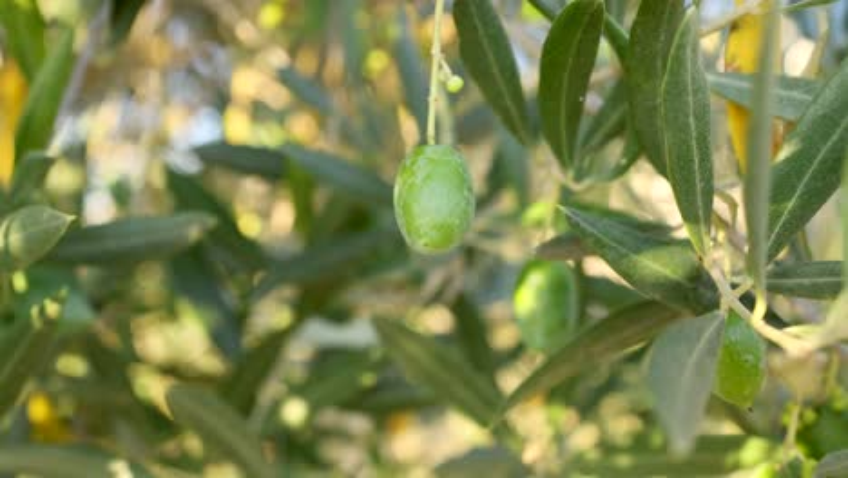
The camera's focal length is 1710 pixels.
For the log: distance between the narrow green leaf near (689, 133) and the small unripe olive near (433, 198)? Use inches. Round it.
Around 2 in
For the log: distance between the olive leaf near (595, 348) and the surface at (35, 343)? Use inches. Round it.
Around 6 in
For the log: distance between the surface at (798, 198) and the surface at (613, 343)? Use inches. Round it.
Around 2 in
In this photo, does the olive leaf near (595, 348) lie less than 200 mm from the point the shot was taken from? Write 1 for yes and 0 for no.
0
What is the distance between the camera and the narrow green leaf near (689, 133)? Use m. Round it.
Around 0.34 m
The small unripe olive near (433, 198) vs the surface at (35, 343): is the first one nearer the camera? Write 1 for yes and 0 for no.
1
